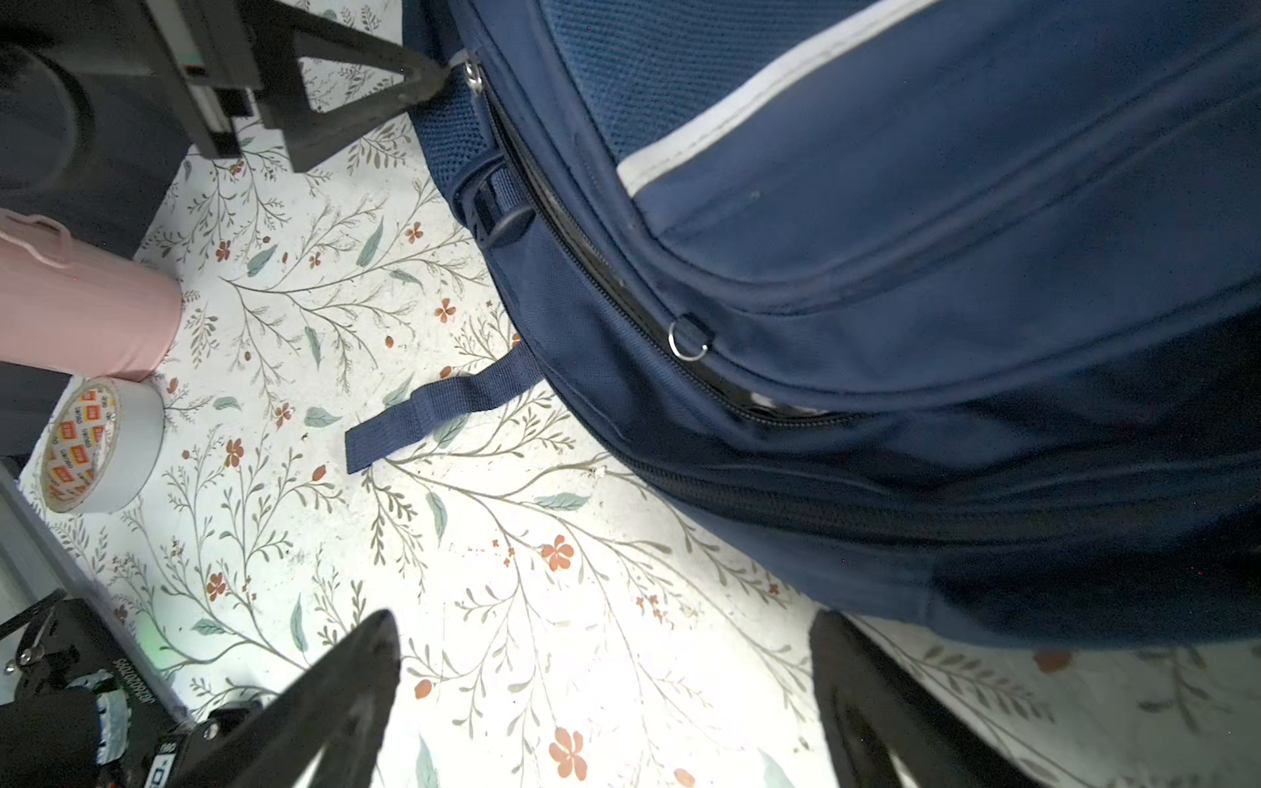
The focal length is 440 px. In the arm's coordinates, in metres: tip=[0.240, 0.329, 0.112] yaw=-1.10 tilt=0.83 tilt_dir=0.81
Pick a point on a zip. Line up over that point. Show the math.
Zip: pixel (711, 384)
Where the gripper would land: (686, 584)
Gap right in the image ≈ 0.022 m
Gap up in the image ≈ 0.062 m
Image right, in the arm's axes = (cos(yaw), sin(yaw)) = (cos(-1.10), sin(-1.10)) = (0.454, -0.891)
Image up, in the arm's axes = (-sin(yaw), cos(yaw)) = (0.891, 0.454)
Move = gap right × image right + gap up × image up = 0.022 × (0.454, -0.891) + 0.062 × (0.891, 0.454) = (0.065, 0.009) m
Goal = tip + move = (0.240, 0.329) + (0.065, 0.009) = (0.305, 0.338) m
Distance to move = √(0.065² + 0.009²) = 0.066 m
Lined up before the move (within 0.02 m)? 0.066 ≥ 0.02, so no
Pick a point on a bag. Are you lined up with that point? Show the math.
Bag: pixel (869, 244)
Where the gripper would land: (686, 584)
Gap right in the image ≈ 0.063 m
Gap up in the image ≈ 0.078 m
Image right, in the arm's axes = (cos(yaw), sin(yaw)) = (cos(-1.10), sin(-1.10)) = (0.454, -0.891)
Image up, in the arm's axes = (-sin(yaw), cos(yaw)) = (0.891, 0.454)
Move = gap right × image right + gap up × image up = 0.063 × (0.454, -0.891) + 0.078 × (0.891, 0.454) = (0.098, -0.021) m
Goal = tip + move = (0.240, 0.329) + (0.098, -0.021) = (0.338, 0.308) m
Distance to move = √(0.098² + (-0.021)²) = 0.100 m
Lined up (within 0.02 m)? 0.100 ≥ 0.02, so no
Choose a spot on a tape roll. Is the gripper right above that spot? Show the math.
Tape roll: pixel (102, 444)
Where the gripper would land: (686, 584)
Gap right in the image ≈ -0.424 m
Gap up in the image ≈ 0.078 m
Image right, in the arm's axes = (cos(yaw), sin(yaw)) = (cos(-1.10), sin(-1.10)) = (0.454, -0.891)
Image up, in the arm's axes = (-sin(yaw), cos(yaw)) = (0.891, 0.454)
Move = gap right × image right + gap up × image up = -0.424 × (0.454, -0.891) + 0.078 × (0.891, 0.454) = (-0.123, 0.413) m
Goal = tip + move = (0.240, 0.329) + (-0.123, 0.413) = (0.117, 0.742) m
Distance to move = √((-0.123)² + 0.413²) = 0.431 m
Lined up (within 0.02 m)? 0.431 ≥ 0.02, so no
